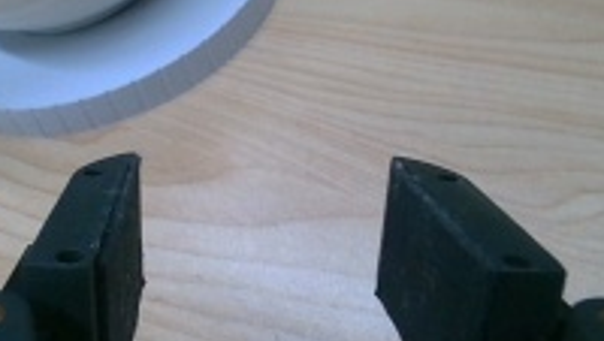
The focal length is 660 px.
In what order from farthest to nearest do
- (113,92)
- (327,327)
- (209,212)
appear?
(113,92) > (209,212) > (327,327)

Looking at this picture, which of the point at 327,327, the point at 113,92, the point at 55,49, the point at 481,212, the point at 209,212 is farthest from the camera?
the point at 55,49

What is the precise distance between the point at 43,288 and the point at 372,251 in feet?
0.430

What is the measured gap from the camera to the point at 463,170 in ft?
0.675

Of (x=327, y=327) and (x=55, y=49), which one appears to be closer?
(x=327, y=327)

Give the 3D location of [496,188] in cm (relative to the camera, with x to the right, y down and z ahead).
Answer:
(5.5, 0.5, 20.1)

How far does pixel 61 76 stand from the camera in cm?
24.1

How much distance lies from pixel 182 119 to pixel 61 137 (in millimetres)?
48

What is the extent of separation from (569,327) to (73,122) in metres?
0.202

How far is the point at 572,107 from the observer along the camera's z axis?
0.216m

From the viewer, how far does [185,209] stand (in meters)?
0.210

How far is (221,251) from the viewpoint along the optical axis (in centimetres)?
19.8

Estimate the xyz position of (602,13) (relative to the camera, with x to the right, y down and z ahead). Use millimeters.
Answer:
(100, -53, 240)

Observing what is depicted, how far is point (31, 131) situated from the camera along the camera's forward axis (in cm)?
24.0

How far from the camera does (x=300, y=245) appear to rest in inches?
7.74

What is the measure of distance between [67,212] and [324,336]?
10.8cm

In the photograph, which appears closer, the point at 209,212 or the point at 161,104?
the point at 209,212

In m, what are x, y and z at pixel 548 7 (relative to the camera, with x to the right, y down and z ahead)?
(0.085, -0.057, 0.246)

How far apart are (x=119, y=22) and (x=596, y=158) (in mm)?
175

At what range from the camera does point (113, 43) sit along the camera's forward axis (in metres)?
0.248

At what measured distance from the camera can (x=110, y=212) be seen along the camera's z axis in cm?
8.4

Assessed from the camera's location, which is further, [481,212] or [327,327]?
[327,327]

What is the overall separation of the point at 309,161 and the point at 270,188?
16mm
